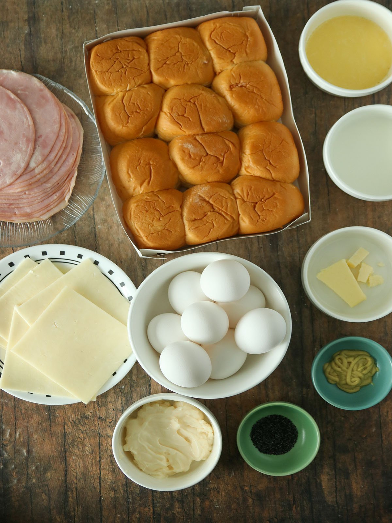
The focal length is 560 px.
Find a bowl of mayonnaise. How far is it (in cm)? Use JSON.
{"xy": [167, 442], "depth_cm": 62.6}
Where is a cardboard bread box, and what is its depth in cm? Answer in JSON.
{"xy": [284, 119], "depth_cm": 63.2}
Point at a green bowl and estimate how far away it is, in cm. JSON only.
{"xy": [283, 460], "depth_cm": 64.7}
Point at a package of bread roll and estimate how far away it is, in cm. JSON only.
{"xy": [203, 79], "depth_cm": 61.3}
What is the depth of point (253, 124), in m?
0.62
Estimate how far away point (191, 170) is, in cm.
60.3
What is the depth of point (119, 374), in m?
0.64
